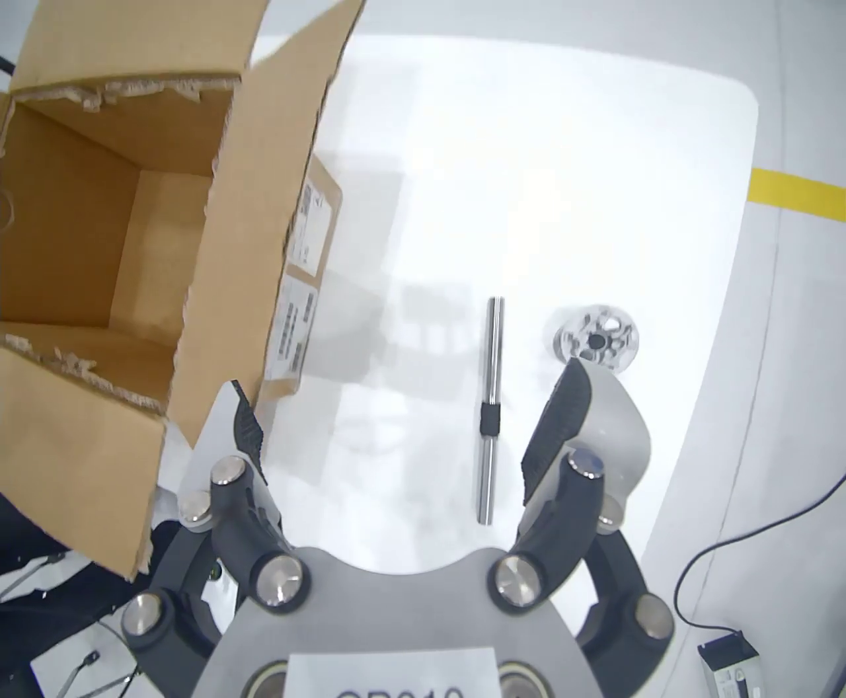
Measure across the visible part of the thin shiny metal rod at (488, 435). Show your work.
Physical span ~ 22.1 cm
Endpoints: (485, 525), (494, 297)
Span in the image = sqrt((494 - 485)**2 + (525 - 297)**2) = 228 px
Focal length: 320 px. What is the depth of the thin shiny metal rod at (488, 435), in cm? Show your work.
Distance = focal length * physical span / span in the image = 320 * 22.1 / 228 = 31.0 cm
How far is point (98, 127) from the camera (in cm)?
29.1
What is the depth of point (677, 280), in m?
0.290
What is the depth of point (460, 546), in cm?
32.7
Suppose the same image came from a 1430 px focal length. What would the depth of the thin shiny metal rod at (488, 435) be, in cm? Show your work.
Distance = focal length * physical span / span in the image = 1430 * 22.1 / 228 = 138.6 cm
